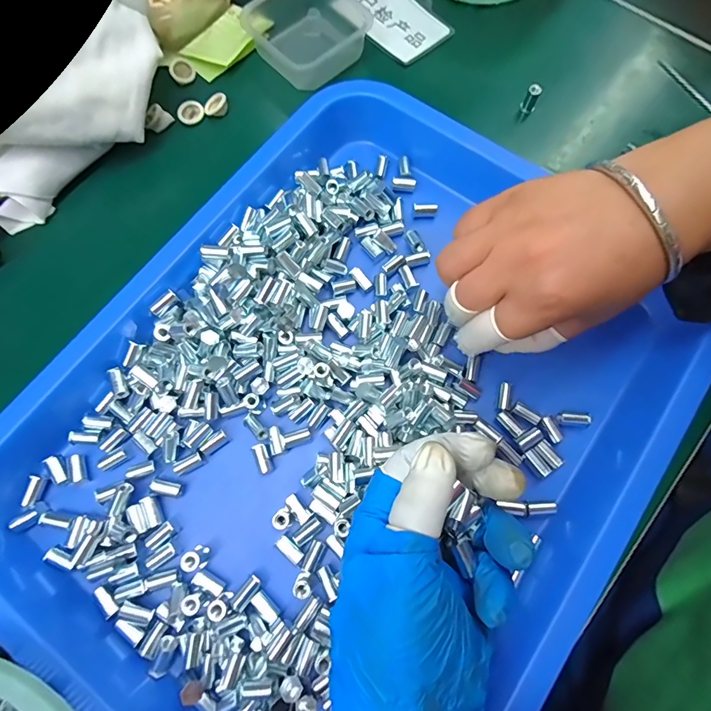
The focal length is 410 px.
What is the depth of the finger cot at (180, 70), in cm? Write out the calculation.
Endpoints: (172, 62), (192, 82)
Real size ≈ 2.3 cm
Size in pixels = √((192 - 172)² + (82 - 62)²) = 28 px
Distance = focal length × real size / size in pixels = 410 × 2.3 / 28 = 33.7 cm
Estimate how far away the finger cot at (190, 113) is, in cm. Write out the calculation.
Endpoints: (176, 113), (204, 113)
Real size ≈ 2.2 cm
Size in pixels = 204 - 176 = 28 px
Distance = focal length × real size / size in pixels = 410 × 2.2 / 28 = 32.2 cm
